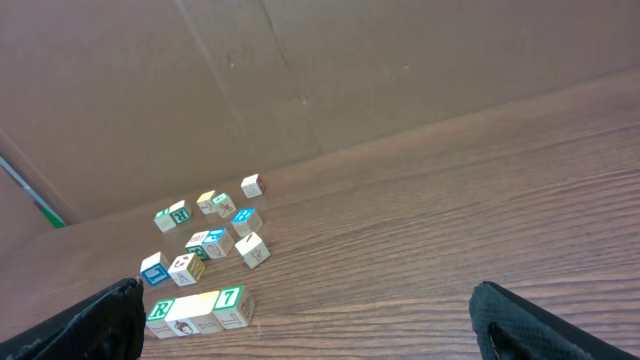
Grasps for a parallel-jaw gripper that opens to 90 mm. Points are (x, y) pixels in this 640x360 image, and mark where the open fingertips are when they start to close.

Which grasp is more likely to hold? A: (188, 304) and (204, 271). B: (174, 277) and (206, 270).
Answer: B

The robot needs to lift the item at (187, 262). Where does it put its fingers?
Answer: [[168, 279], [214, 266]]

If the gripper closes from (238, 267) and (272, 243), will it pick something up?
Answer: Yes

